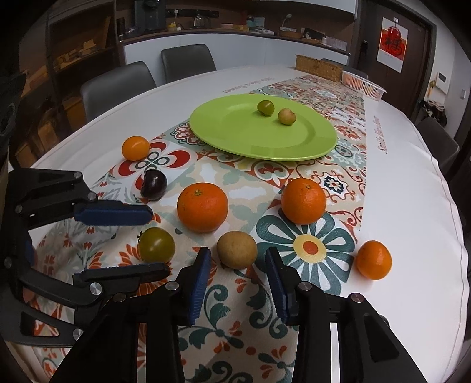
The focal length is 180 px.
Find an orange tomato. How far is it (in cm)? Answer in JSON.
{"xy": [134, 149], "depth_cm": 18.9}
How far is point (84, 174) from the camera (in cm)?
19.3
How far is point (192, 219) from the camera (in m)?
0.13
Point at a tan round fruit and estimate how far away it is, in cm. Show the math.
Pixel: (238, 250)
Edge pixels: (233, 231), (241, 269)
Apparent size = √((241 − 233)² + (269 − 231)²) = 39 px
Physical size ≈ 2.6 cm
Distance from the camera = focal length × physical size / apparent size = 180 × 2.6 / 39 = 12.0 cm
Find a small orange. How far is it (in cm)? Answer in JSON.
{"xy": [202, 204], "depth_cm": 12.7}
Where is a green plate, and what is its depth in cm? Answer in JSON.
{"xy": [229, 123], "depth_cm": 25.7}
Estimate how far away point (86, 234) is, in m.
0.14
